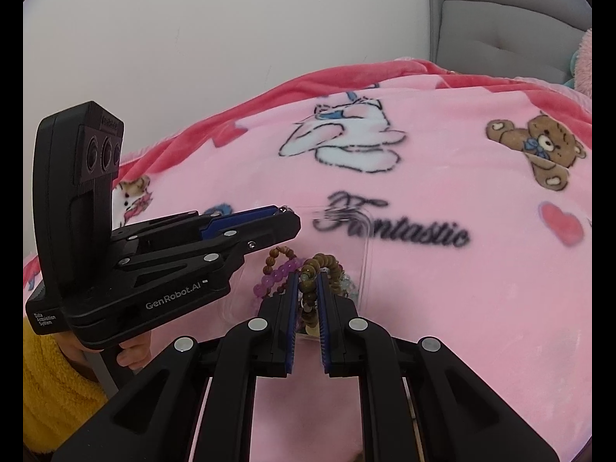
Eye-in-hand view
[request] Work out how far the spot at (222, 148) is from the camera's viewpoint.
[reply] It's 43.4 centimeters away.
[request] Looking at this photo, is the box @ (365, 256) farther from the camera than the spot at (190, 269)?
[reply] Yes
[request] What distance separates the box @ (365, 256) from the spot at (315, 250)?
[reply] approx 5.1 centimeters
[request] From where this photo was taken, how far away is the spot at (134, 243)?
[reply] The camera is 11.9 centimeters from the spot at (134, 243).
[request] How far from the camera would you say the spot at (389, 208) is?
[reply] That's 24.1 centimeters.
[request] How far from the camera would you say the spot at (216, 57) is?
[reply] 50.6 centimeters.
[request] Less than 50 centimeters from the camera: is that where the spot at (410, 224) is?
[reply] Yes
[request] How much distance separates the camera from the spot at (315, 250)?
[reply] It's roughly 23.9 centimeters from the lens.
